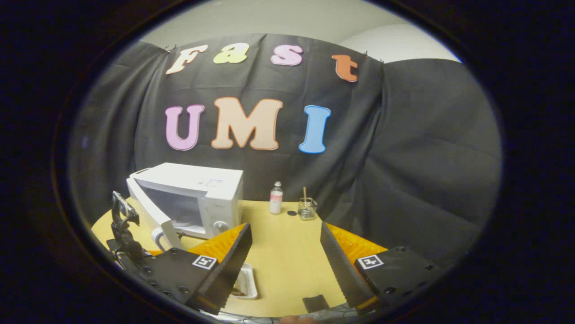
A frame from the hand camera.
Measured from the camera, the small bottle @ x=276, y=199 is 70 cm away.
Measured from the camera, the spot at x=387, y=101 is 67 cm away.
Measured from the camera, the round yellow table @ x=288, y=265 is 38 cm away.
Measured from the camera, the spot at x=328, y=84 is 71 cm away.
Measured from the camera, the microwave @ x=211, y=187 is 40 cm away.
